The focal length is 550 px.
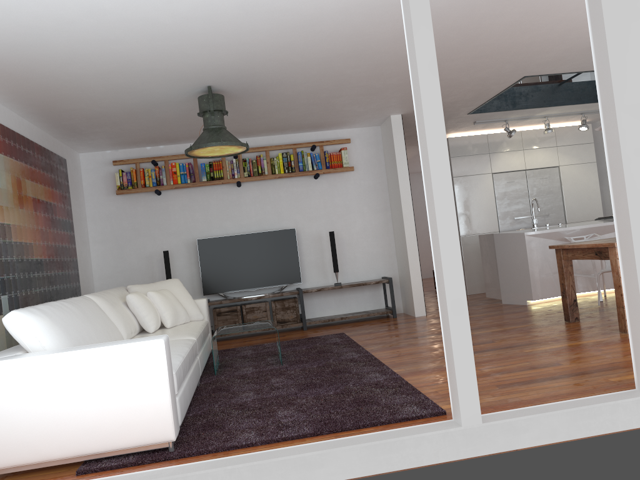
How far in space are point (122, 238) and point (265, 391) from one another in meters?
3.85

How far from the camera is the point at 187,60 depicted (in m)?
4.21

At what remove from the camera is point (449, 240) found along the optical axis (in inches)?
89.7

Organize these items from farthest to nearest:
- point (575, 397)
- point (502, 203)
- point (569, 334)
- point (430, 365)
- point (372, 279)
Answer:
point (502, 203) → point (372, 279) → point (569, 334) → point (430, 365) → point (575, 397)

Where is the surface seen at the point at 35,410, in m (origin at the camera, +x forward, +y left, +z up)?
(2.74, 1.41, -0.84)

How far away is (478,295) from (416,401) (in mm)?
5361

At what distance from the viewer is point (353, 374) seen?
161 inches

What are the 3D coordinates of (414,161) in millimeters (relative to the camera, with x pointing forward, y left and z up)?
(11181, -1910, 1582)

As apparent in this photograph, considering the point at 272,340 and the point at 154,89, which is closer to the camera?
the point at 154,89

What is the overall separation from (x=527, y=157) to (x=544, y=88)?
57.8 inches

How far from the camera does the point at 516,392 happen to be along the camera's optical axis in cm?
321

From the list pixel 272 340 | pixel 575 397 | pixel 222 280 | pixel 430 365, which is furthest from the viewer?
pixel 222 280

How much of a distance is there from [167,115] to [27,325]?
3.18m

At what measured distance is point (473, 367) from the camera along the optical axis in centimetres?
227

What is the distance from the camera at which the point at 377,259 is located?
7327mm

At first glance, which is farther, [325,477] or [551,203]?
[551,203]

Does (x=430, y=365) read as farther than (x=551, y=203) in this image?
No

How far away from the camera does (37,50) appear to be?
372 centimetres

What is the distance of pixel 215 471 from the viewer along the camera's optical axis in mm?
2223

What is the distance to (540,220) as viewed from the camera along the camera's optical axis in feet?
28.5

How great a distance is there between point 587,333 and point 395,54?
2824mm

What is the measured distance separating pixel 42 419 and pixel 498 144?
24.9 feet

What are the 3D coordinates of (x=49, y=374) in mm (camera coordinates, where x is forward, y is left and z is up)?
(2759, 1349, -670)
